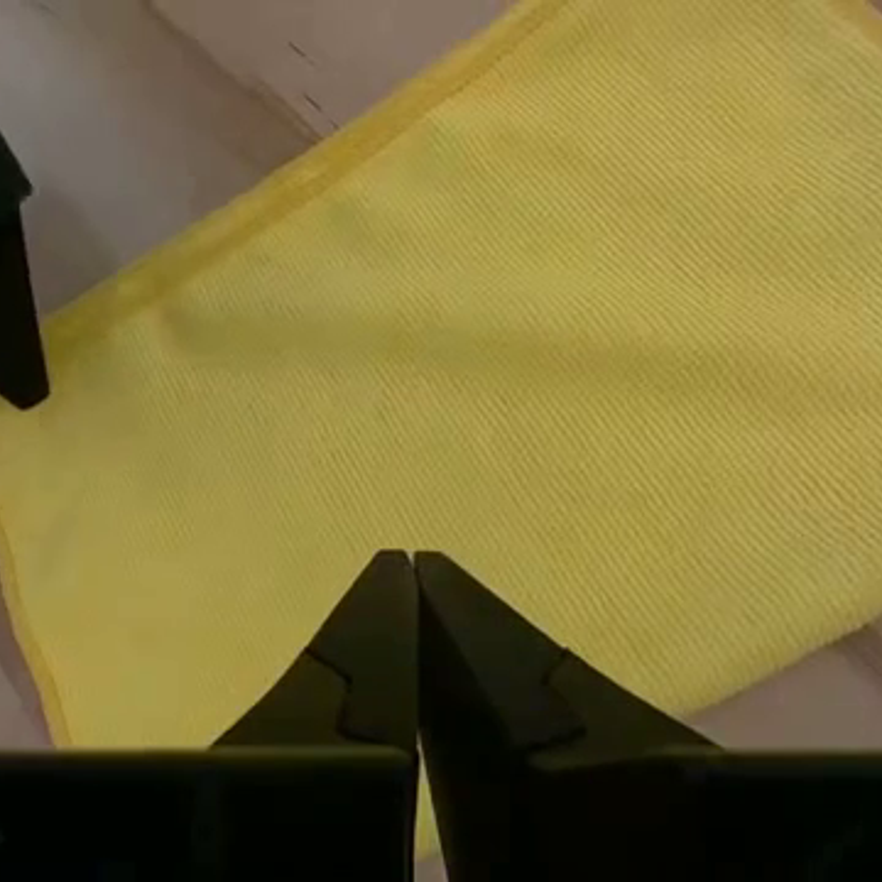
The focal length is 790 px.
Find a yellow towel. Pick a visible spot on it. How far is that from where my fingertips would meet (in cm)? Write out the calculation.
Where the fingertips would meet: at (428, 579), depth ≈ 10.9 cm
Yellow towel: at (660, 329), depth ≈ 21.3 cm
Forward = object depth − fingertip depth = 21.3 − 10.9 = 10.4 cm
Right of the fingertips ≈ 7.2 cm
Down from the fingertips ≈ -5.0 cm
Distance = √(forward² + right² + down²) = √(10.4² + 7.2² + (-5.0)²) = 13.6 cm
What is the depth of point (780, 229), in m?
0.21
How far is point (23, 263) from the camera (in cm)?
24.0
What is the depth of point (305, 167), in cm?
26.3
